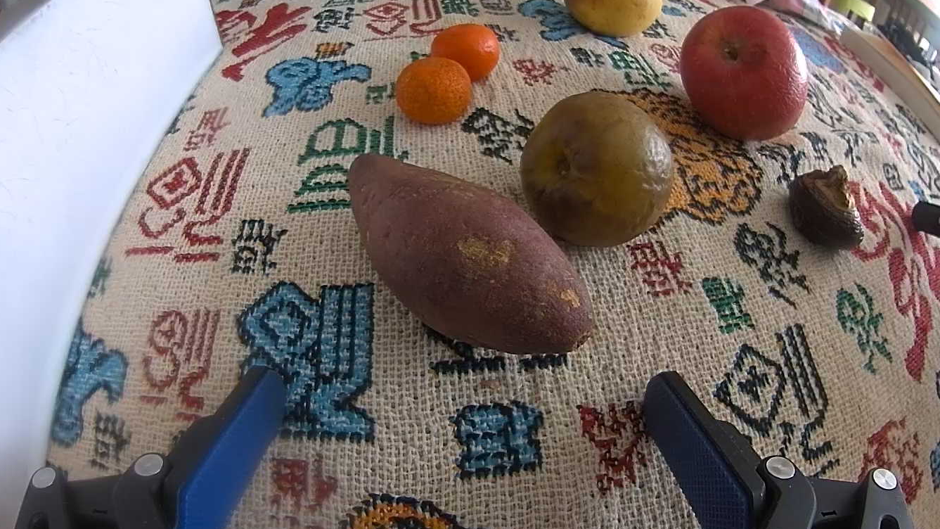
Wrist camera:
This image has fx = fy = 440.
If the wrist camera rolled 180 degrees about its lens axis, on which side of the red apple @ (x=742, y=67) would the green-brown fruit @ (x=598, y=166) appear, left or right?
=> right
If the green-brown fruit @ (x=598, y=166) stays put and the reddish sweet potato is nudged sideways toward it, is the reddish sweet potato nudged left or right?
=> right
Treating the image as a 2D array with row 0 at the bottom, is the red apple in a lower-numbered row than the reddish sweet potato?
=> no
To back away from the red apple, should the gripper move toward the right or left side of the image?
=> left
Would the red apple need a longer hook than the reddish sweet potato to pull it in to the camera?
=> yes
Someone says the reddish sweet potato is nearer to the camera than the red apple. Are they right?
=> yes
